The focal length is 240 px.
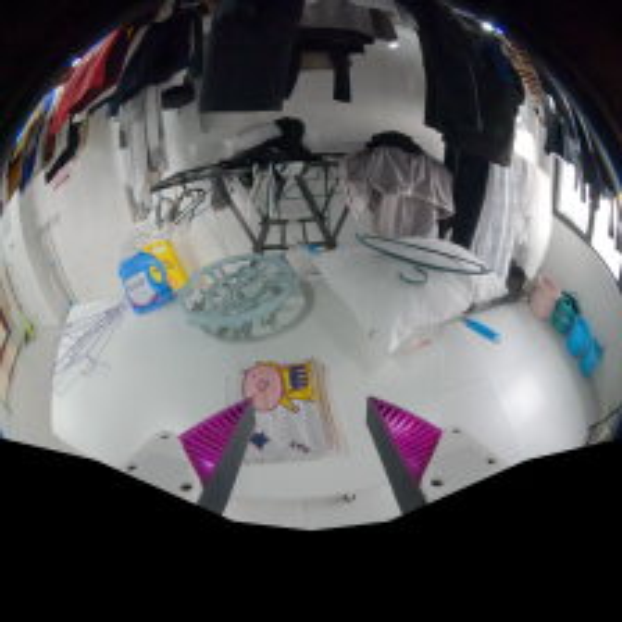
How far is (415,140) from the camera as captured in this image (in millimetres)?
1321

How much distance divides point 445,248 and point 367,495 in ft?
3.494

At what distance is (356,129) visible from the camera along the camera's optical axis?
1272 mm

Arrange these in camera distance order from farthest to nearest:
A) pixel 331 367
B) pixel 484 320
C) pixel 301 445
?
pixel 484 320, pixel 331 367, pixel 301 445

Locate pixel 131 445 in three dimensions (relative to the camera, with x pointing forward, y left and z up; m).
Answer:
(0.314, 0.353, -0.267)

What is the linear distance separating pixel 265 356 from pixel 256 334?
0.244 feet

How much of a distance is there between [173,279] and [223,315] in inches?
52.75

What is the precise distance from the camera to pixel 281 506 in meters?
0.815

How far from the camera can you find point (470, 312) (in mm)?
1814

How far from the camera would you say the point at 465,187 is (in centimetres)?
100.2

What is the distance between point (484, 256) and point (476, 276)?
1224 millimetres

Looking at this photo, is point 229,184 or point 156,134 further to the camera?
point 229,184

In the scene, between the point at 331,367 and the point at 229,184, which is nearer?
the point at 331,367

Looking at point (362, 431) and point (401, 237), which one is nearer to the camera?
point (362, 431)

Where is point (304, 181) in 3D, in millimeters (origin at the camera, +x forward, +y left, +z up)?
(1046, 35, 611)

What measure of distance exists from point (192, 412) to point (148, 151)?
1.085 m

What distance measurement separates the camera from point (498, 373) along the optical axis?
51.21 inches

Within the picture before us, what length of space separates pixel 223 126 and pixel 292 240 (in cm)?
93.6

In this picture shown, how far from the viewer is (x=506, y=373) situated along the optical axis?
128.5 cm

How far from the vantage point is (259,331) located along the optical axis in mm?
571

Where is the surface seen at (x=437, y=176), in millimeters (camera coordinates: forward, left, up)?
(952, -626, 666)

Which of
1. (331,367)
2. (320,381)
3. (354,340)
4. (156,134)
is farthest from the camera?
(156,134)

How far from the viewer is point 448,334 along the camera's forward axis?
163.0cm
